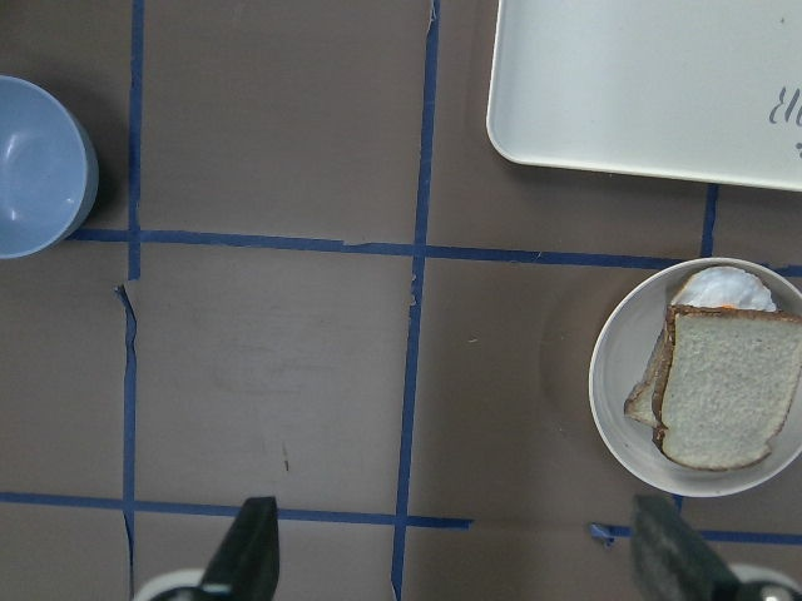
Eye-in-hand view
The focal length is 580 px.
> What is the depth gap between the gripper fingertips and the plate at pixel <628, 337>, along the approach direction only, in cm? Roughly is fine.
33 centimetres
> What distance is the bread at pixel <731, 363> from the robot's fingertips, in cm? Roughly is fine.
38 centimetres
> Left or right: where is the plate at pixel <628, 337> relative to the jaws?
right
